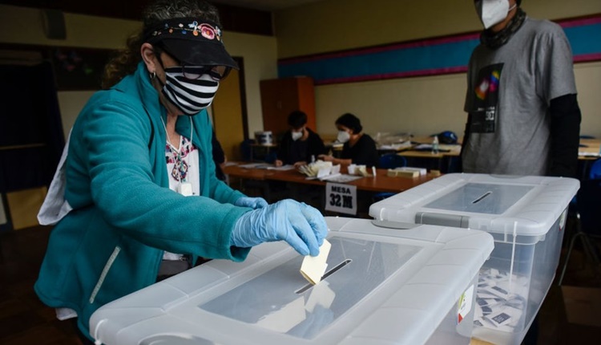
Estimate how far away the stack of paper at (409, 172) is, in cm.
319.1
